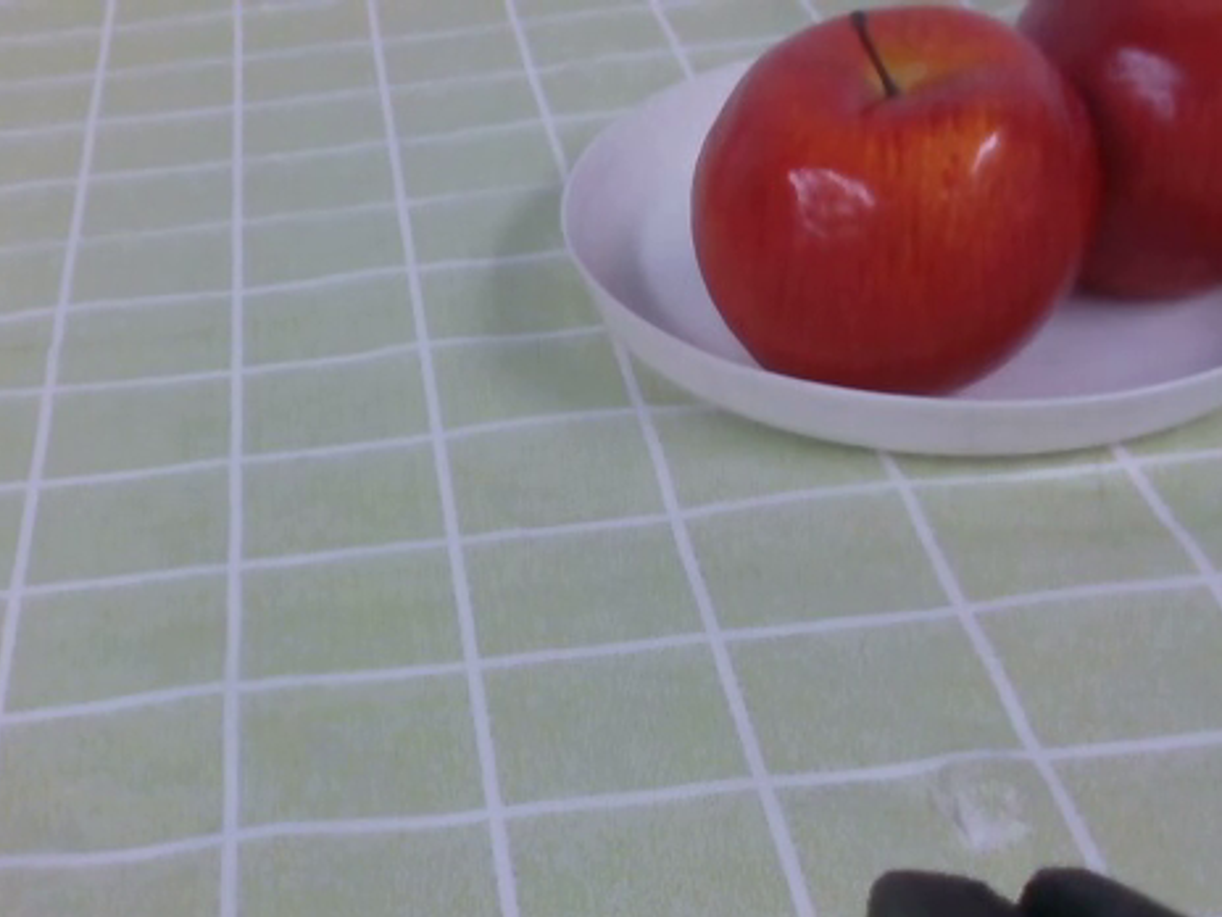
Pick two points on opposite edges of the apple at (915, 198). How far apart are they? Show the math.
Physical span ≈ 8.0 cm
Endpoints: (693, 198), (1099, 198)
Span in pixels = 1099 − 693 = 406 px
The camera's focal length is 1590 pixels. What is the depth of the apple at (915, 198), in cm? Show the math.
Distance from the camera = focal length × physical span / span in pixels = 1590 × 8.0 / 406 = 31.3 cm
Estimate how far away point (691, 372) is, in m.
0.36
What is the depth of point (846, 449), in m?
0.35
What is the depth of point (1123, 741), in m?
0.28
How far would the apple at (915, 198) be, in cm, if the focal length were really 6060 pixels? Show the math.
Distance from the camera = focal length × physical span / span in pixels = 6060 × 8.0 / 406 = 119.4 cm
